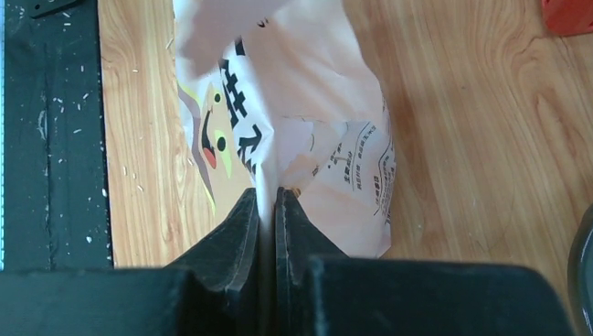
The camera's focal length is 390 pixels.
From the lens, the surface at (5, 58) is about 399 mm away.
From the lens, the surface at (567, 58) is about 287 mm away.
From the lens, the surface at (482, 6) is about 305 mm away.
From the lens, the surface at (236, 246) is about 91 mm away.
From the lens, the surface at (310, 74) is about 165 mm away.
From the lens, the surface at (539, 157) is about 281 mm away.
